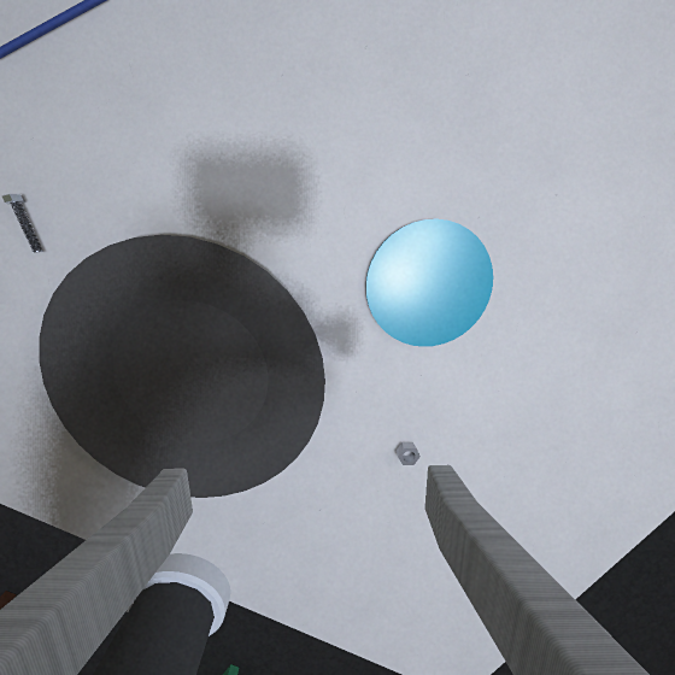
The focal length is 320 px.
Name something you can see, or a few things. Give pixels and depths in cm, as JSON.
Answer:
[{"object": "nut", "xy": [408, 458], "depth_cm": 26.5}, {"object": "coaster", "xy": [429, 282], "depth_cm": 22.5}, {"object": "bolt", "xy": [23, 219], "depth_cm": 21.0}, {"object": "plate", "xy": [182, 364], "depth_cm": 24.1}]

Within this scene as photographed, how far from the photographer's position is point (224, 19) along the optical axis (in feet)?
0.611

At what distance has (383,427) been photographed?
10.30 inches

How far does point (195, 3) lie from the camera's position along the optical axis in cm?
18.4

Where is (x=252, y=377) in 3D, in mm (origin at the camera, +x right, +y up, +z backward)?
(-65, -31, -244)

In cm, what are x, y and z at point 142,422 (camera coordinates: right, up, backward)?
(-15.5, -6.7, -25.4)

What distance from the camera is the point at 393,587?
1.019 ft

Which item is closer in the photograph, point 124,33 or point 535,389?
point 124,33

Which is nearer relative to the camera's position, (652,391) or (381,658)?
(652,391)

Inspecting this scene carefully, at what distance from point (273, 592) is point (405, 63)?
44.2 centimetres

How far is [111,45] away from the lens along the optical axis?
0.621 feet

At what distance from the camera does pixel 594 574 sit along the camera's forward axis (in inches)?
12.10

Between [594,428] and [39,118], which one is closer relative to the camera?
[39,118]

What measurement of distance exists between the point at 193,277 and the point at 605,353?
1.012 ft

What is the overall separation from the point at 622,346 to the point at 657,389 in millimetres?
52

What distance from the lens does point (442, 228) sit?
8.47 inches

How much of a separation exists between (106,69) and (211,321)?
0.162 m

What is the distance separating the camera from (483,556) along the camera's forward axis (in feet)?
0.253
